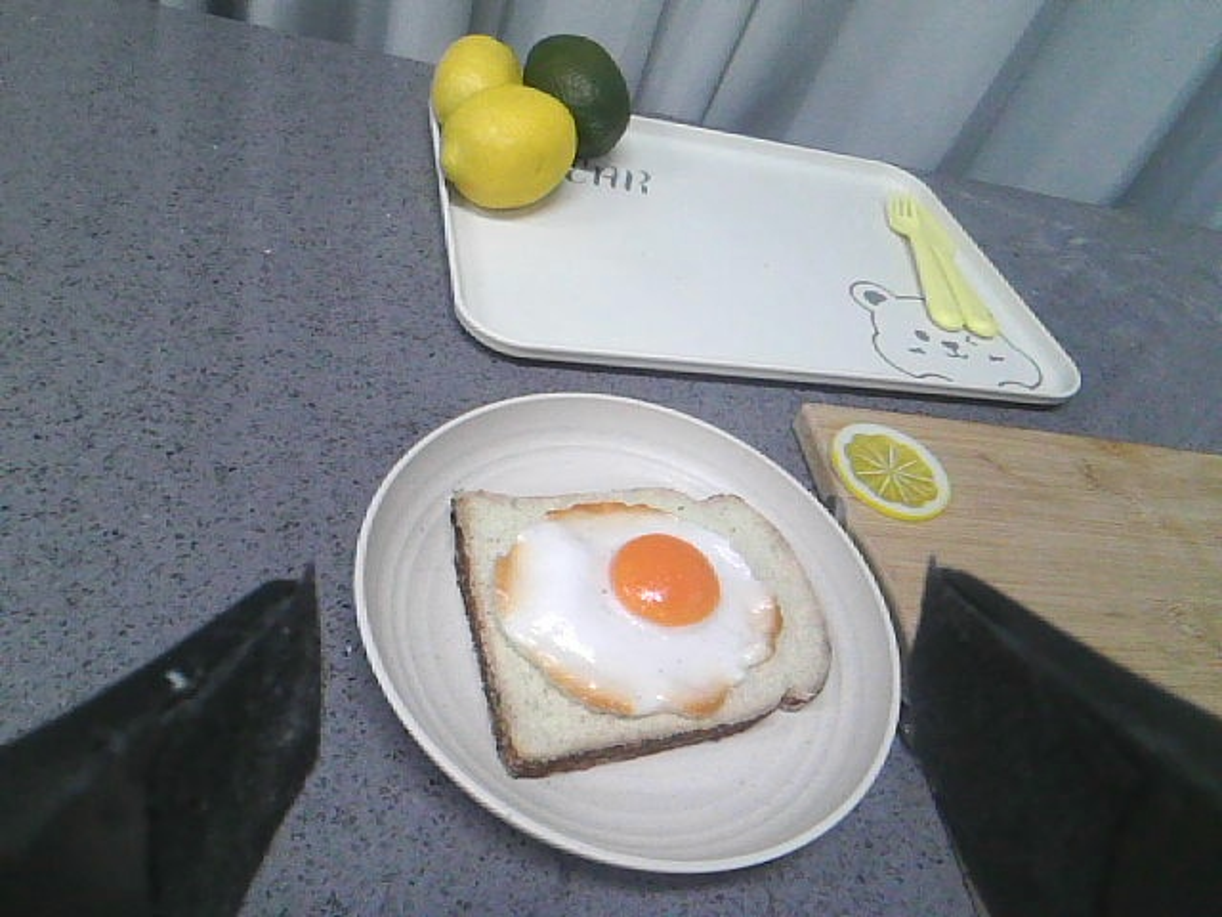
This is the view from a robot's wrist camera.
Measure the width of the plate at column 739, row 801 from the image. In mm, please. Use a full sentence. The width of the plate at column 739, row 801 is 193 mm.
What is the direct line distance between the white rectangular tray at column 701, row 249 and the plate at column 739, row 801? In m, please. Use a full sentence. The straight-line distance between the white rectangular tray at column 701, row 249 and the plate at column 739, row 801 is 0.356 m.
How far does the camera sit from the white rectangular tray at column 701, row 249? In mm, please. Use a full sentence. The white rectangular tray at column 701, row 249 sits 580 mm from the camera.
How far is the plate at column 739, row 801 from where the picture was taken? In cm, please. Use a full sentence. Relative to the camera, the plate at column 739, row 801 sits at a depth of 30.9 cm.
